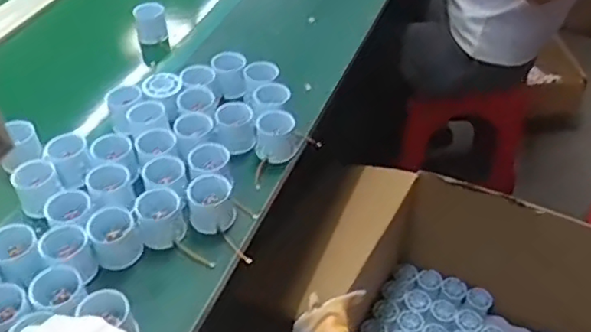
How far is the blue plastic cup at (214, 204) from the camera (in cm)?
73.3
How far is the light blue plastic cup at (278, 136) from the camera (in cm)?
83.4
